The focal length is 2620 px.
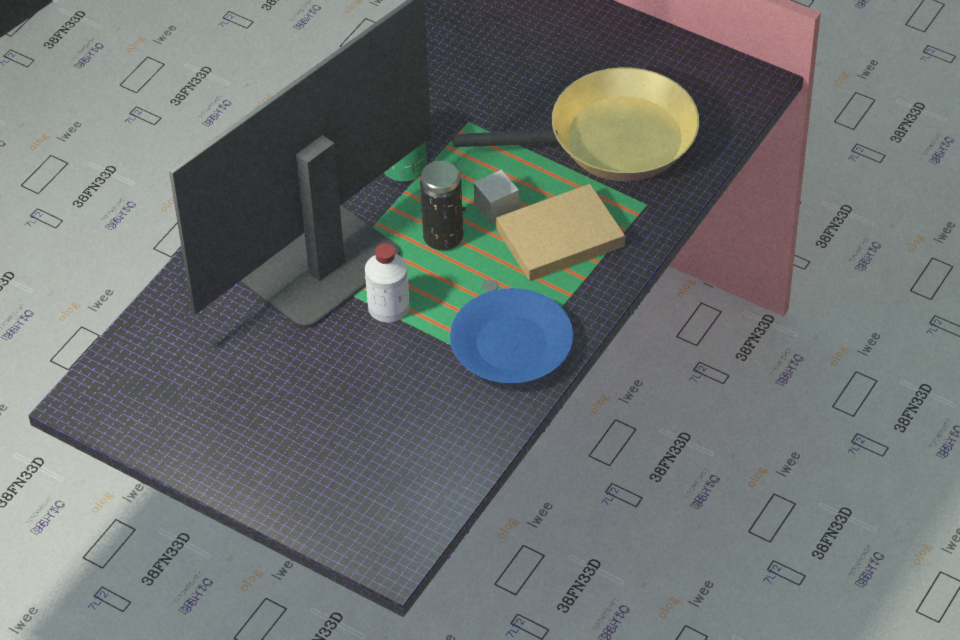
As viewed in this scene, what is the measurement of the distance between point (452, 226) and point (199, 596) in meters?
0.846

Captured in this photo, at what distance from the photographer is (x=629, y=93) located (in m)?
4.354

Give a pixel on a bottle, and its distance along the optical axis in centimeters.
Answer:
[387, 285], 398.9 centimeters

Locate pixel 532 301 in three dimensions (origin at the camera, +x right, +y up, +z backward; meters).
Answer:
(0.081, 0.029, -4.057)

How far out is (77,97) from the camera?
5.259 m

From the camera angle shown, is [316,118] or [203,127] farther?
[203,127]

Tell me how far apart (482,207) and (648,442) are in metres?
0.697

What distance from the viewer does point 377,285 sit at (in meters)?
3.993

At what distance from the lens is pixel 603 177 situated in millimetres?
4240

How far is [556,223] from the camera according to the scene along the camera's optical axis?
4.144m

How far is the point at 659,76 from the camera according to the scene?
4.329 meters

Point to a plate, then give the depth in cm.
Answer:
(511, 335), 402.9 cm

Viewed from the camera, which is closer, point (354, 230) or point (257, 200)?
point (257, 200)

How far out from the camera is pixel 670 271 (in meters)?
4.931

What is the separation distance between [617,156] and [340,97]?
1.850ft

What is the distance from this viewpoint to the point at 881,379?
15.598 ft

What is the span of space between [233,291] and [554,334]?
512 millimetres

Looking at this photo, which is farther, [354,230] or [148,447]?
[354,230]

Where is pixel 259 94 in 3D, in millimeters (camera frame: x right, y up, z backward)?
(-442, 452, -5254)
